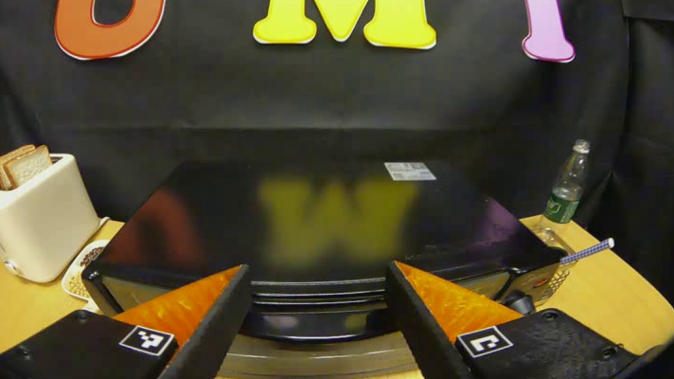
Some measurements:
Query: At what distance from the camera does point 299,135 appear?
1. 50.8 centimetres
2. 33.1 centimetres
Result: 1
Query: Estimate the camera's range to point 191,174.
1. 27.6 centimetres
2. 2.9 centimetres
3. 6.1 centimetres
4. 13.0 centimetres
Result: 1
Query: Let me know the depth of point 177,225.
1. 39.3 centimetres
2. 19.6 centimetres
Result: 2
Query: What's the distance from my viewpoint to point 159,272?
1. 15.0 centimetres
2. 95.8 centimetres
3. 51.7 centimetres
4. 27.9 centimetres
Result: 1
